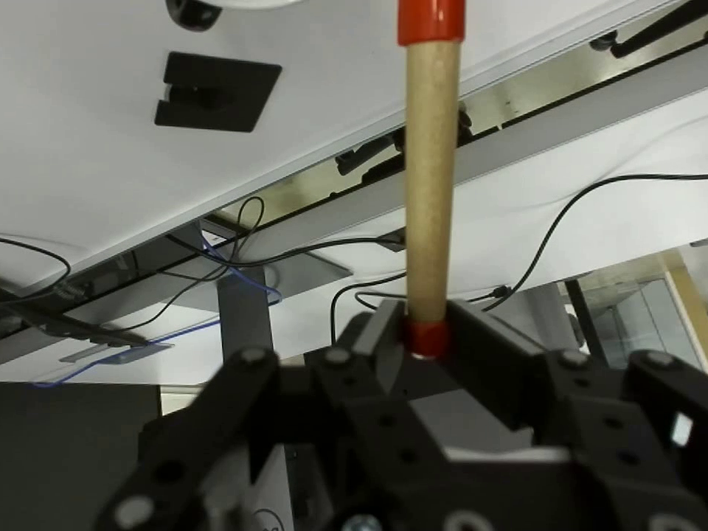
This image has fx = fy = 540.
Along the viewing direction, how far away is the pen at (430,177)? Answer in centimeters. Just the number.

14

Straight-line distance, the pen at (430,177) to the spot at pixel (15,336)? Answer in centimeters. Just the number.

99

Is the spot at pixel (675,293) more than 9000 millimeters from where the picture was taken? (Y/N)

N

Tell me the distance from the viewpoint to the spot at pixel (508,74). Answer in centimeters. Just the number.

42

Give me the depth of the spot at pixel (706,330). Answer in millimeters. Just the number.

3619

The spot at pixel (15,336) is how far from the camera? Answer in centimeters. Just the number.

91

